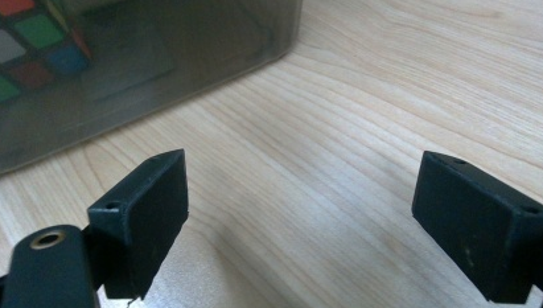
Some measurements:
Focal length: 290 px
Input: ok so the surface at (9, 21) and the smoky translucent bin @ (144, 68), which one is further away from the camera in this shot
Output: Checking the surface at (9, 21) against the smoky translucent bin @ (144, 68), the farther from the camera turns out to be the smoky translucent bin @ (144, 68).
Input: ok so the surface at (534, 123) and the surface at (246, 267), which one is further away from the camera in this shot
Output: Checking the surface at (534, 123) against the surface at (246, 267), the farther from the camera turns out to be the surface at (534, 123).
Input: ok so the surface at (316, 181) and the surface at (352, 101), which one is further away from the camera in this shot
Output: Checking the surface at (316, 181) against the surface at (352, 101), the farther from the camera turns out to be the surface at (352, 101).
Input: ok so the surface at (82, 45) and the surface at (464, 218), which one is further away from the camera in this shot
Output: Checking the surface at (82, 45) against the surface at (464, 218), the farther from the camera turns out to be the surface at (82, 45).
Input: If you stretched a string from the smoky translucent bin @ (144, 68) straight to the surface at (9, 21), how long would it be?
Output: The distance from the smoky translucent bin @ (144, 68) to the surface at (9, 21) is 46 mm.
